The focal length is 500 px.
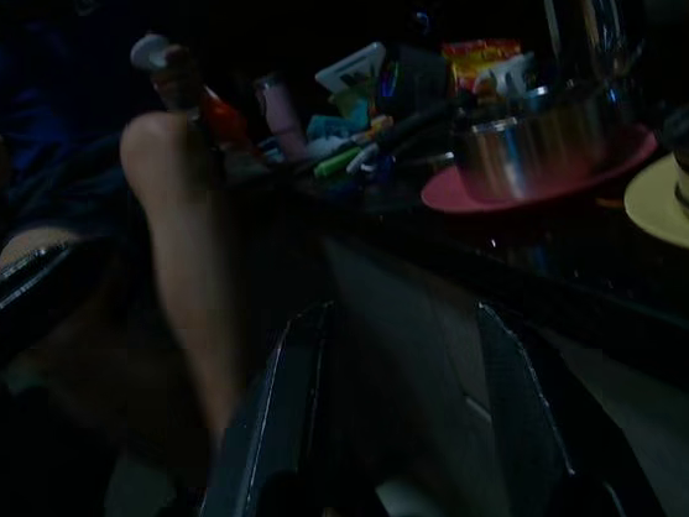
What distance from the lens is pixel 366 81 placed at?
1189mm

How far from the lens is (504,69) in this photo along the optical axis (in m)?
0.84

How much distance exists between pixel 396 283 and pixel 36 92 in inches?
26.33

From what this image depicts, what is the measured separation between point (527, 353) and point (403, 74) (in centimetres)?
90.1

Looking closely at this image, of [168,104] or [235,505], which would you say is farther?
[168,104]

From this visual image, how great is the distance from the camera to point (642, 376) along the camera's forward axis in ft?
0.95

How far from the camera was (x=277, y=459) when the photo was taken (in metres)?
0.07

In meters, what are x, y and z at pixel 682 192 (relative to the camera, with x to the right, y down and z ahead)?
(0.200, -0.039, 0.286)

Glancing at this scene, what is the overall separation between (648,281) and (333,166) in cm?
69.3

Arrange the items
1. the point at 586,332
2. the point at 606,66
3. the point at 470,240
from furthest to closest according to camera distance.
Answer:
1. the point at 606,66
2. the point at 470,240
3. the point at 586,332

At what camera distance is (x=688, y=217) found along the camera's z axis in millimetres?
279

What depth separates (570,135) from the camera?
400mm

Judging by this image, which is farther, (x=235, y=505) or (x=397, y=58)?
(x=397, y=58)

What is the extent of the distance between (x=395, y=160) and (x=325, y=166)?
0.549 ft

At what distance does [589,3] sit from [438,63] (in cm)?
39.8

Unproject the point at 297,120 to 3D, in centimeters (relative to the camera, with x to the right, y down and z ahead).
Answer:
(-11.8, -34.6, 124.1)

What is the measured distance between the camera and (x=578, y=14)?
57.2 cm

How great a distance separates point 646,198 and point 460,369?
32.5 centimetres

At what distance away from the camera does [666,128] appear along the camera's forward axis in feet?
1.00

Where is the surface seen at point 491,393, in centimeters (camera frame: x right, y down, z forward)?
(2.9, 2.7, 10.0)

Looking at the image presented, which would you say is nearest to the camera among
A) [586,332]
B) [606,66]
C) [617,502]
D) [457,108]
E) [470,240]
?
[617,502]

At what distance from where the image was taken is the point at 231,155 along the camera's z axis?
117.6cm

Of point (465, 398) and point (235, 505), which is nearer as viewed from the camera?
point (235, 505)
